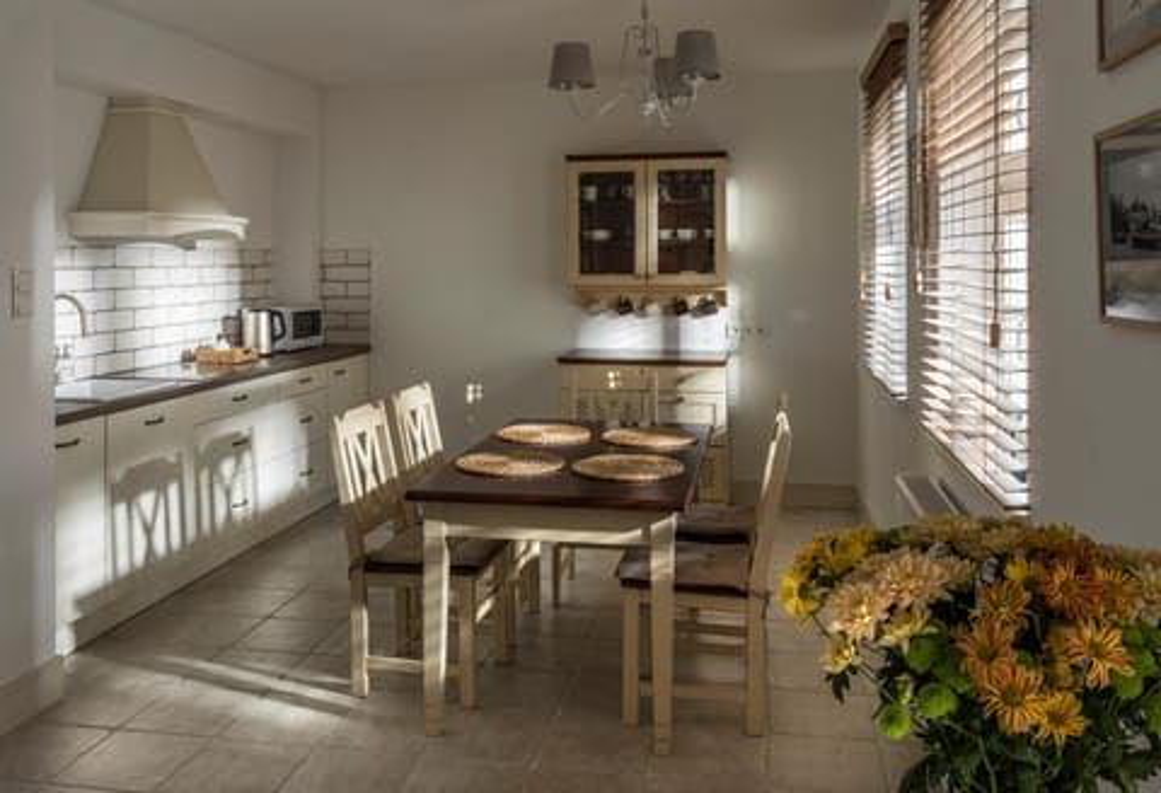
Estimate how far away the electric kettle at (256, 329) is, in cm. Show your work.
Endpoints: (260, 309), (260, 355)
Real span: about 25.2 cm
Span in pixels = 355 - 309 = 46 px
Focal length: about 1110 px
Distance from the camera = focal length * real span / span in pixels = 1110 * 25.2 / 46 = 608.1 cm
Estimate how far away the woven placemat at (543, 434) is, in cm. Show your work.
Endpoints: (495, 434), (591, 434)
Real span: about 36.4 cm
Span in pixels = 591 - 495 = 96 px
Distance from the camera = focal length * real span / span in pixels = 1110 * 36.4 / 96 = 420.9 cm
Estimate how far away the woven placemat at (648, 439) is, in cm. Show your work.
Endpoints: (601, 438), (696, 441)
Real span: about 35.1 cm
Span in pixels = sqrt((696 - 601)^2 + (441 - 438)^2) = 95 px
Distance from the camera = focal length * real span / span in pixels = 1110 * 35.1 / 95 = 410.1 cm
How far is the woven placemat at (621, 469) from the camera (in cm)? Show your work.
Endpoints: (571, 466), (684, 469)
Real span: about 35.6 cm
Span in pixels = sqrt((684 - 571)^2 + (469 - 466)^2) = 113 px
Distance from the camera = focal length * real span / span in pixels = 1110 * 35.6 / 113 = 349.7 cm
